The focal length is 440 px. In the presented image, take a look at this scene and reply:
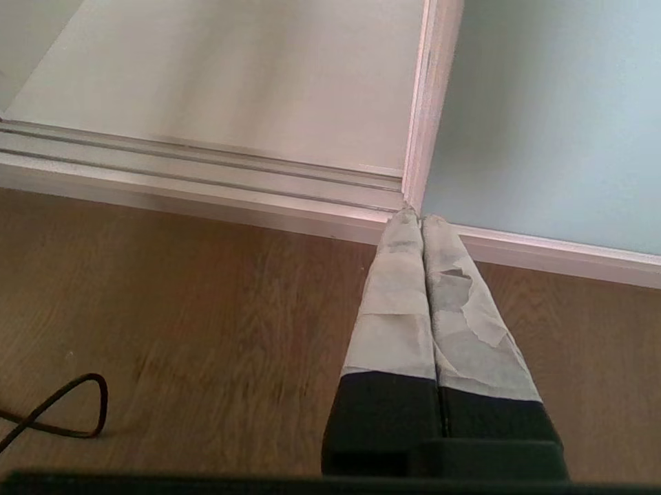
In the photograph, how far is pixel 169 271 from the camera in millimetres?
750

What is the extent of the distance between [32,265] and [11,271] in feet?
0.10

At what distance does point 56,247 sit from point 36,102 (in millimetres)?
248

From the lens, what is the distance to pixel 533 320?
0.68 meters

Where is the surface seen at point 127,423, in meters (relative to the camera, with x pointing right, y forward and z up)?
(-0.287, 0.657, -0.251)

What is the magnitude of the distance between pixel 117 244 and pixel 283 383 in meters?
0.38

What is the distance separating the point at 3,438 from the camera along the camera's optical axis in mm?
657

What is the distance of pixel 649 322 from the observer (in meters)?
0.66

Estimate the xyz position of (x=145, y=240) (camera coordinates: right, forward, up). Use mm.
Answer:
(-308, 778, 11)

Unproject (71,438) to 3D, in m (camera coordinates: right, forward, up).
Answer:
(-0.354, 0.644, -0.265)

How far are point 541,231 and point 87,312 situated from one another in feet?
2.41

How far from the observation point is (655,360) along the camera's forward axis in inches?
24.76

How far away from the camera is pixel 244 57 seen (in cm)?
80.0

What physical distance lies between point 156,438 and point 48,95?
0.60 metres

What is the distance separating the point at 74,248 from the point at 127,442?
33.9cm

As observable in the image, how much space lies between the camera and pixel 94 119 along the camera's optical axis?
2.538 feet

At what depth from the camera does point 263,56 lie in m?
0.80

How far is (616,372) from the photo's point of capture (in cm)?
62.6
